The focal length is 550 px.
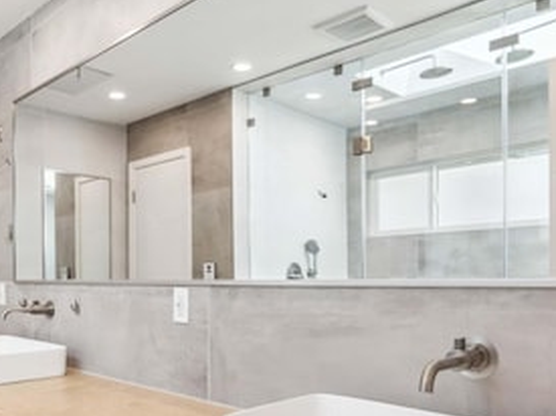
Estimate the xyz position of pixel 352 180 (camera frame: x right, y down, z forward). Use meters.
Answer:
(0.17, -0.06, 1.43)

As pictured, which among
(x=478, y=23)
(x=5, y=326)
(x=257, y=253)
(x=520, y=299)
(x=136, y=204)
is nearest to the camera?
(x=520, y=299)

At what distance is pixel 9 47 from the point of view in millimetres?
2690

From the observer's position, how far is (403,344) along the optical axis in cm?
126

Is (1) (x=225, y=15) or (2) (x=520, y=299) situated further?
(1) (x=225, y=15)

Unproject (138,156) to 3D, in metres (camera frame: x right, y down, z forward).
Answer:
(-0.52, -0.18, 1.98)

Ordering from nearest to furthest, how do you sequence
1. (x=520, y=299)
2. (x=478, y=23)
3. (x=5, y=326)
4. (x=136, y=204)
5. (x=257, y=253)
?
(x=520, y=299) → (x=478, y=23) → (x=257, y=253) → (x=136, y=204) → (x=5, y=326)

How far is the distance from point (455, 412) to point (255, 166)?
0.85m

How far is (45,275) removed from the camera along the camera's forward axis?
237cm

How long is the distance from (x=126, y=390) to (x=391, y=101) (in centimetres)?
117

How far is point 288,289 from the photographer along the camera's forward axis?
1.49m

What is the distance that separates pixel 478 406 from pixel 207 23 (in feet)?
4.31

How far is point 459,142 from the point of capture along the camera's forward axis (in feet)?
4.28

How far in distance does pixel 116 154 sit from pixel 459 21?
1.25 metres

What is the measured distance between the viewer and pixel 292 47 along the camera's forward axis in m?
1.62

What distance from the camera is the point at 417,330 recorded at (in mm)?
1247

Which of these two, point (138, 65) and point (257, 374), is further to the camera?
point (138, 65)

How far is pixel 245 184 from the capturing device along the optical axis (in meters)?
1.68

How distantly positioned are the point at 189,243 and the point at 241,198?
26 centimetres

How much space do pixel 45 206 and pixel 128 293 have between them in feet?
2.60

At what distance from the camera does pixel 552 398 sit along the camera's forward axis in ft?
3.52

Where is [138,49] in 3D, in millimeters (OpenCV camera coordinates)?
(-503, -547, 1975)
